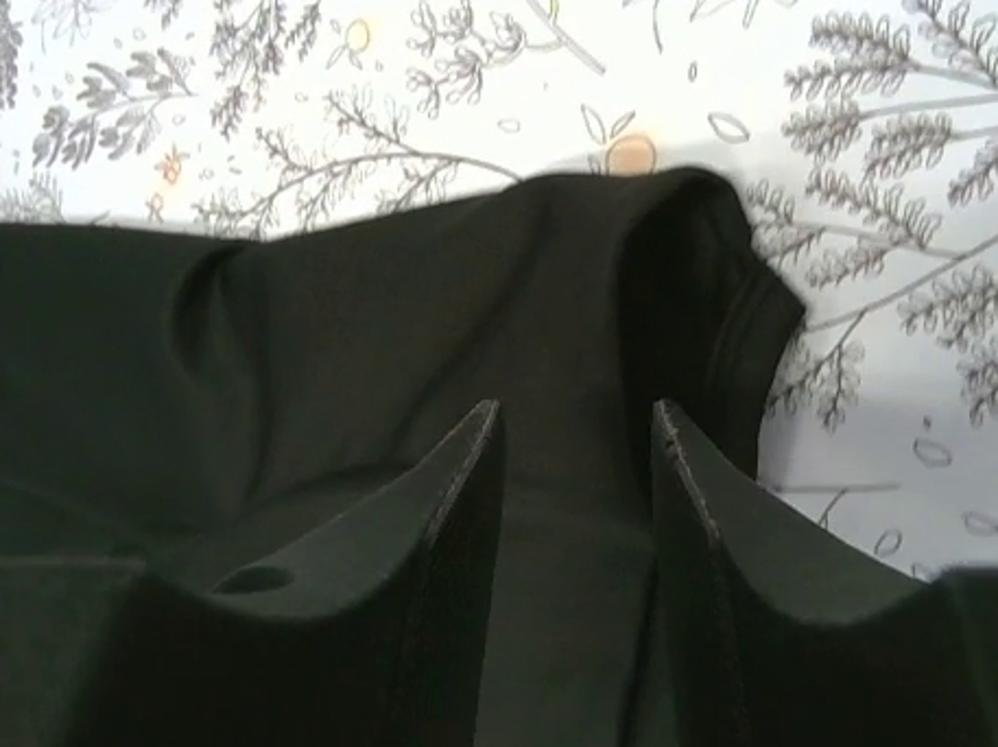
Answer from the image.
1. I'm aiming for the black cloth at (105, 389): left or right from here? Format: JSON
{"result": "left"}
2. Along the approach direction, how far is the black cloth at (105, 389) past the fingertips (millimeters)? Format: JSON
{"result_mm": 85}
